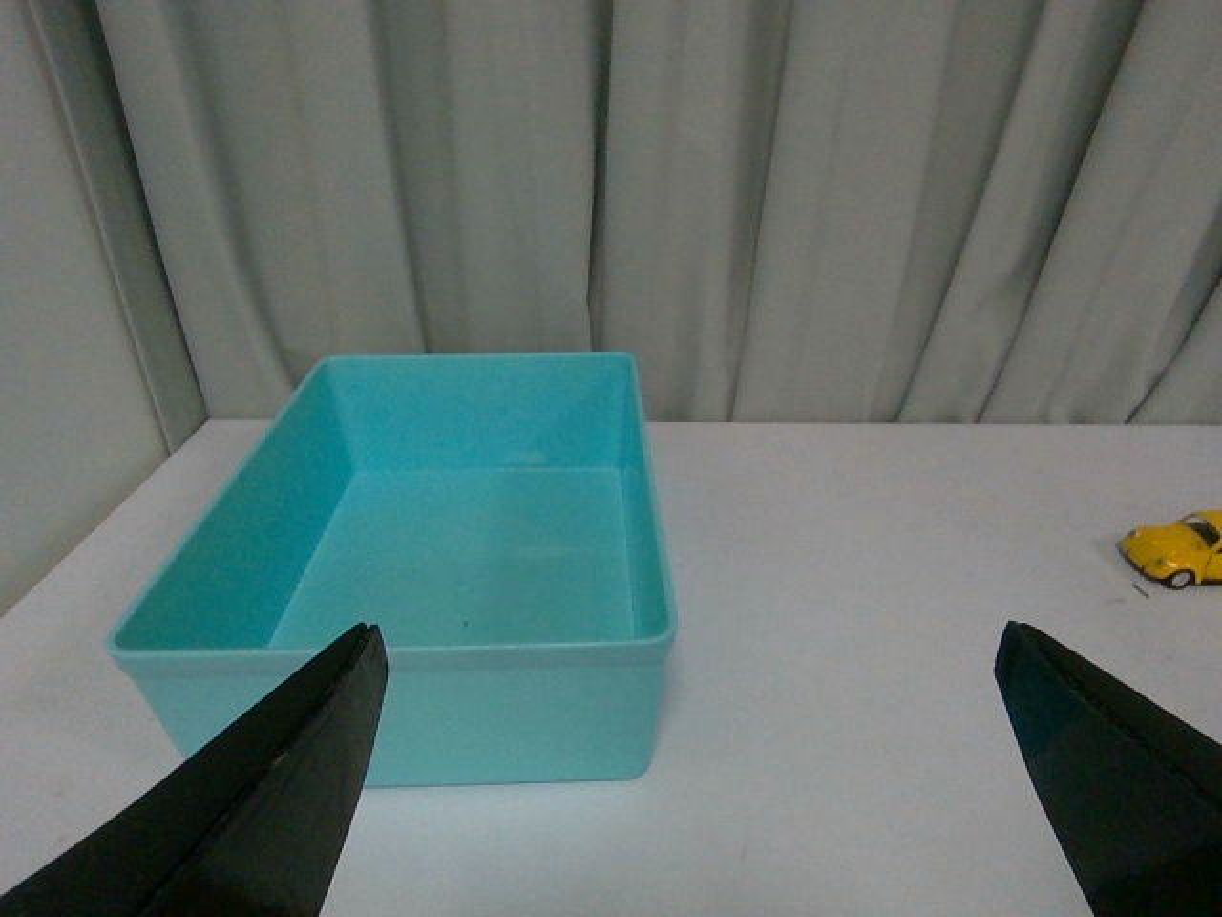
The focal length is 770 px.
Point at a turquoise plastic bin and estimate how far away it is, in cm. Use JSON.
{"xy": [461, 505], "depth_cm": 58.1}
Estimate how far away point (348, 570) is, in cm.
51.1
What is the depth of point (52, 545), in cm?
52.3
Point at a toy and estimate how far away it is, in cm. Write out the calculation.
Position in the image: (1177, 554)
Opposite edges: (1169, 524), (1183, 588)
Size in the image = √((1183 − 1169)² + (588 − 524)²) = 66 px
Real size ≈ 4.3 cm
Depth = focal length × real size ÷ size in the image = 770 × 4.3 ÷ 66 = 50.2 cm
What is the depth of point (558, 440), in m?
0.60
